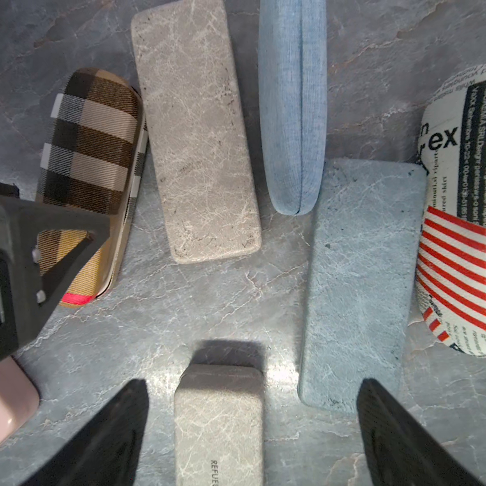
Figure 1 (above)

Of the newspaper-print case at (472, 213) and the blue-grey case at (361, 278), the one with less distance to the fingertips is the blue-grey case.
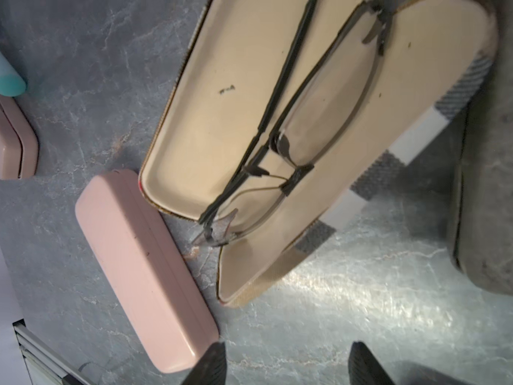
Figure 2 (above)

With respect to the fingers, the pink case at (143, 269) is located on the left.
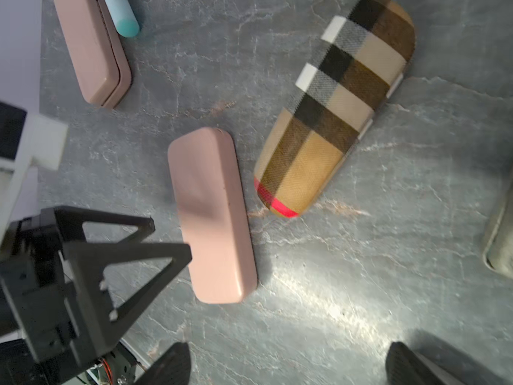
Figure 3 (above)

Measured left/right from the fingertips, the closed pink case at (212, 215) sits 0.071 meters left.
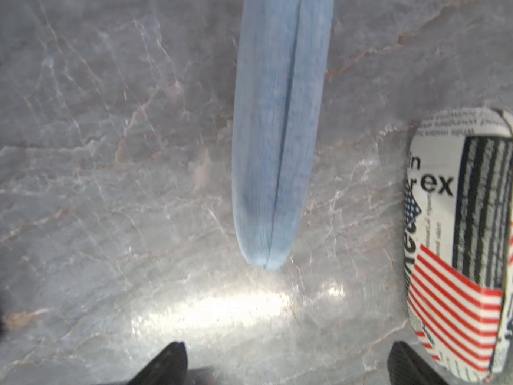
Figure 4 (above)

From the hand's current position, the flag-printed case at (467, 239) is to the right.
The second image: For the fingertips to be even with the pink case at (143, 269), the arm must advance 0.091 meters.
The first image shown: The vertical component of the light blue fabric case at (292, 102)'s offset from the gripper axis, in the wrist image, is 0.083 meters up.
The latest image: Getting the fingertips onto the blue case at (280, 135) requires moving 0.003 meters left, 0.070 meters up and 0.046 meters forward.
